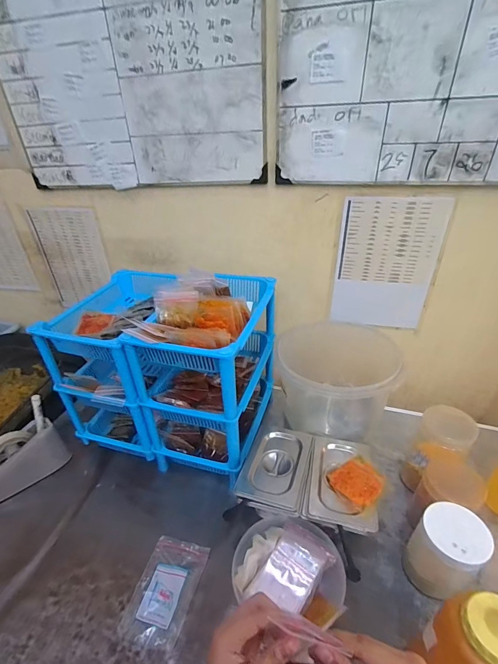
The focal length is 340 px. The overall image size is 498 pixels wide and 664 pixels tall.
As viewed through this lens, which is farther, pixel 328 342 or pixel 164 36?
pixel 328 342

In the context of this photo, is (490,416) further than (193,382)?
Yes

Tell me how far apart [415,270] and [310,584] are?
0.653 m

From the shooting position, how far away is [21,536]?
1.861ft

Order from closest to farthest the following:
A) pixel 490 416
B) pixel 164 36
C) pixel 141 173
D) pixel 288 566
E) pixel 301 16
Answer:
pixel 288 566 < pixel 301 16 < pixel 164 36 < pixel 141 173 < pixel 490 416

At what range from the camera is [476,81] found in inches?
23.07

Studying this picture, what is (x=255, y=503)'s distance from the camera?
547mm

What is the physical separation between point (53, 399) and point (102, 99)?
0.682 metres

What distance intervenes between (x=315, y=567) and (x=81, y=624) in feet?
1.203

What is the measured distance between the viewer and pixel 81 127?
0.784 metres

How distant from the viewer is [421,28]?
1.878 ft

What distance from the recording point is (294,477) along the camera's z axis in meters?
0.577

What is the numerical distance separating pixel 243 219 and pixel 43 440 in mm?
654

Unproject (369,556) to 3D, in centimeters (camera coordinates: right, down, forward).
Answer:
(20.9, 39.2, 54.6)

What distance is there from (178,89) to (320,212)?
0.363 metres

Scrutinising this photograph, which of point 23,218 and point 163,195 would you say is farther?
point 23,218

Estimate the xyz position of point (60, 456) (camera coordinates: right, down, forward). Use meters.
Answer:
(-0.413, 0.277, 0.706)

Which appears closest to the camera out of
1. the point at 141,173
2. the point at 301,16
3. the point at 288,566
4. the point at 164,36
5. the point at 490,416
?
the point at 288,566

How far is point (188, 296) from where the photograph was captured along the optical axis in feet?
1.999

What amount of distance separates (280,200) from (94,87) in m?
0.435

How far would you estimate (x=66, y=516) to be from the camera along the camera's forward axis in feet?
1.986

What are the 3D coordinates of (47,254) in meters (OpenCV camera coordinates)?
(-0.582, -0.214, 0.990)

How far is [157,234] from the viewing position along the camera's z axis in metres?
0.890
